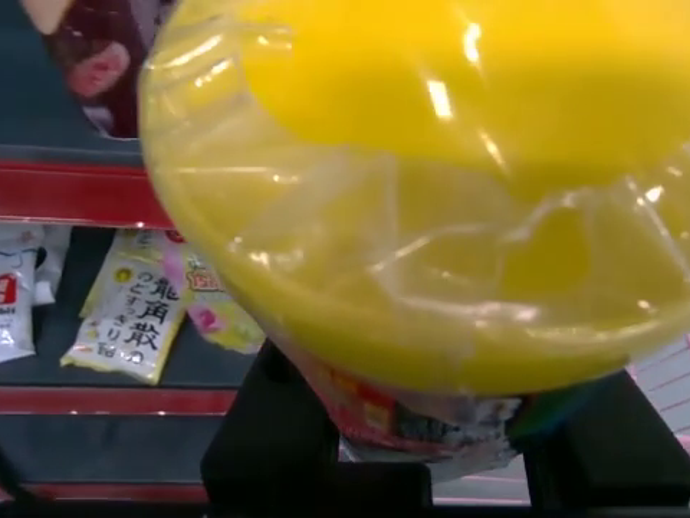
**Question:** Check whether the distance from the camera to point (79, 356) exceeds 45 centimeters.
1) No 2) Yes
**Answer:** 2) Yes

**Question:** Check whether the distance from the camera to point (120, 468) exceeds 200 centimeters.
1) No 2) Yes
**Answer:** 1) No

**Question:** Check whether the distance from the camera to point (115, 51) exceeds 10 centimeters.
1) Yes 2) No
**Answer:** 1) Yes

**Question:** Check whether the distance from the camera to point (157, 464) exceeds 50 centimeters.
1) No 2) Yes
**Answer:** 2) Yes

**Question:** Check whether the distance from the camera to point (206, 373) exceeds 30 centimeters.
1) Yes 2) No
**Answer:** 1) Yes

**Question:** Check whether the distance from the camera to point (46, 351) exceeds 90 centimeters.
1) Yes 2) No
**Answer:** 2) No

